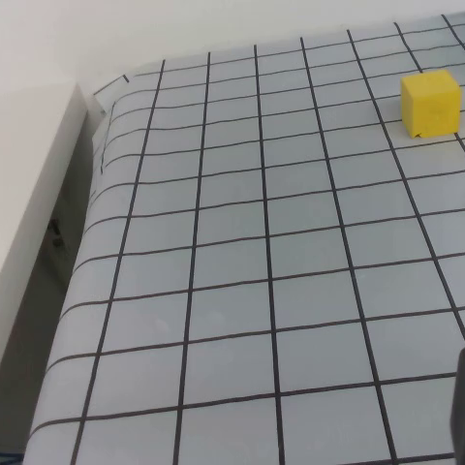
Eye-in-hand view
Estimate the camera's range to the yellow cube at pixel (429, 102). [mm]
approximately 440 mm
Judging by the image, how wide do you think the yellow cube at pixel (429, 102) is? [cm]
approximately 4 cm
